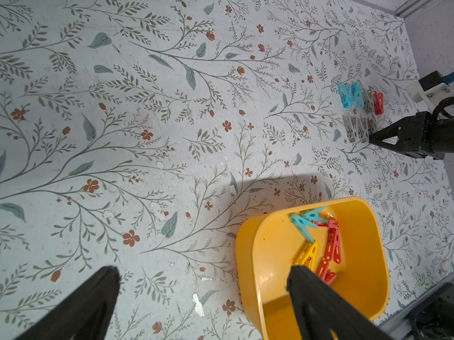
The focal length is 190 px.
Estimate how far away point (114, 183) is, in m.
0.237
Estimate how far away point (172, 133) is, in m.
0.272
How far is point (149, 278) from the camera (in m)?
0.236
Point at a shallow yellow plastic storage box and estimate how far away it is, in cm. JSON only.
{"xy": [270, 242], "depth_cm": 29.8}
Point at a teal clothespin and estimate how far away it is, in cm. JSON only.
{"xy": [300, 222], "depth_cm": 32.1}
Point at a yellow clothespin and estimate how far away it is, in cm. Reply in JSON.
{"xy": [306, 259], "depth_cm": 31.1}
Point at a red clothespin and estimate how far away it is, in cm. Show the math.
Position in the image: (378, 96)
Edges: (378, 93), (378, 115)
Apparent size = 115 - 93 = 22 px
True size ≈ 5.2 cm
Distance from the camera = focal length * true size / apparent size = 190 * 5.2 / 22 = 44.9 cm
